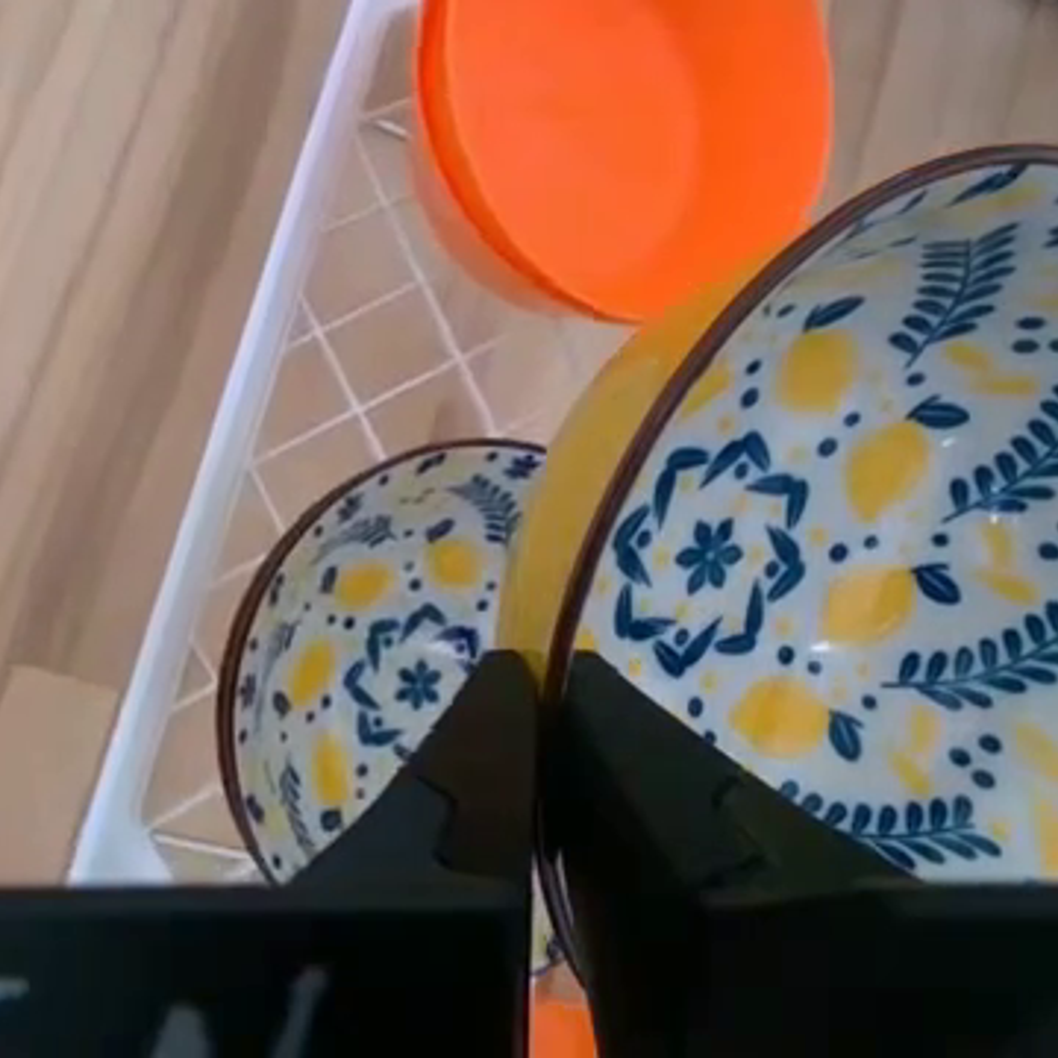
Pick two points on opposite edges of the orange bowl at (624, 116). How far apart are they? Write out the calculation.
Physical size ~ 10.6 cm
Edge pixels: (436, 160), (824, 160)
Size in pixels = 824 - 436 = 388 px
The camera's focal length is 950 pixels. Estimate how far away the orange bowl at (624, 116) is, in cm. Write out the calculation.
Depth = focal length * physical size / size in pixels = 950 * 10.6 / 388 = 26.0 cm
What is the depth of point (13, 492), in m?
0.376
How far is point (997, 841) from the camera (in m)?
0.151
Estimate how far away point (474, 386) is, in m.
0.442
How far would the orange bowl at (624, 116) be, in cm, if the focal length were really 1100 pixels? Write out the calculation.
Depth = focal length * physical size / size in pixels = 1100 * 10.6 / 388 = 30.1 cm
